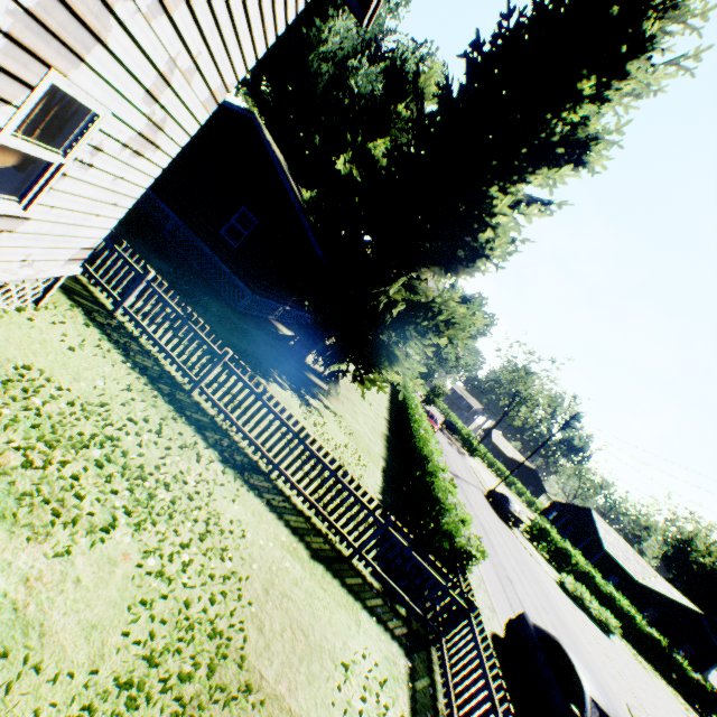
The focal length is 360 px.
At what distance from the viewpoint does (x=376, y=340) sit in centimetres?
1717

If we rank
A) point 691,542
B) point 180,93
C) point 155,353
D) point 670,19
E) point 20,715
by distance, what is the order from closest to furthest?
1. point 20,715
2. point 180,93
3. point 155,353
4. point 670,19
5. point 691,542

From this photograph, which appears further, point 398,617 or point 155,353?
point 155,353

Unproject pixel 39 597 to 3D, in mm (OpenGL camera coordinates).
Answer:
(-2909, -2183, -3271)

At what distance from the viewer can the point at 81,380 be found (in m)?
5.71

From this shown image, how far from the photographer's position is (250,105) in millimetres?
70000

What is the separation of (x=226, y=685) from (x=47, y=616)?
1.97m

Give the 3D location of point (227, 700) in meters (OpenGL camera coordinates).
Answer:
(-1.36, -3.57, -3.74)

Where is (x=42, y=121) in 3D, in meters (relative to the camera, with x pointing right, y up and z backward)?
(-4.61, 3.45, -5.22)

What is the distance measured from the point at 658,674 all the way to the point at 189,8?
47.4 m

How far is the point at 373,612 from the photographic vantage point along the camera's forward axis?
691cm

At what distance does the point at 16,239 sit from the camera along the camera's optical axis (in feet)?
14.5

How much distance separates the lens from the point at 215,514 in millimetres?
5621

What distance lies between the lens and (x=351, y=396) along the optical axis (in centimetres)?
2139

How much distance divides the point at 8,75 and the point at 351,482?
740 cm

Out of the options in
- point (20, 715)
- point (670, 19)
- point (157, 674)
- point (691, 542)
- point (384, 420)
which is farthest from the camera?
point (691, 542)

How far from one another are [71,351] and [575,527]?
194 feet

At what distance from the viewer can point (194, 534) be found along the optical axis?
510cm

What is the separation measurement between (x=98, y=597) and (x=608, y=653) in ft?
95.6

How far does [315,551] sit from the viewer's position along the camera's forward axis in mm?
6973

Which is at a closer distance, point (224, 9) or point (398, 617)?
point (224, 9)

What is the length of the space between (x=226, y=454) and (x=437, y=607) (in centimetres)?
607

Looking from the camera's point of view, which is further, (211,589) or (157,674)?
(211,589)
